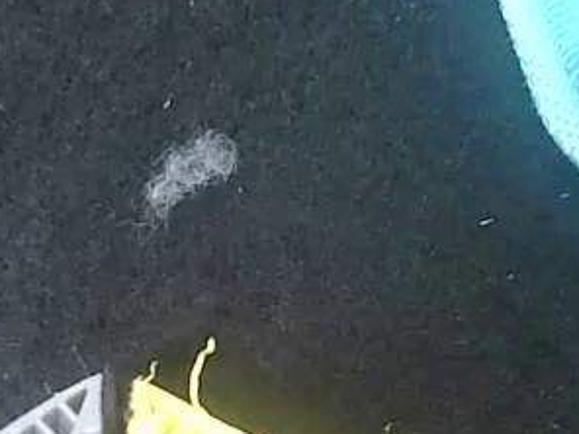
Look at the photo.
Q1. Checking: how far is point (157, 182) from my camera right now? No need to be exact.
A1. 15 cm or so.

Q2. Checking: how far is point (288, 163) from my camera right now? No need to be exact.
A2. 15 cm or so.

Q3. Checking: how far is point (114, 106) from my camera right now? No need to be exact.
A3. 15 cm or so.

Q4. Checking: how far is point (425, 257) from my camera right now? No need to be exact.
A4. 16 cm or so.

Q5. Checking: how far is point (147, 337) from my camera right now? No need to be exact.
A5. 15 cm or so.

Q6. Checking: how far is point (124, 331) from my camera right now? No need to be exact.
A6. 15 cm or so.

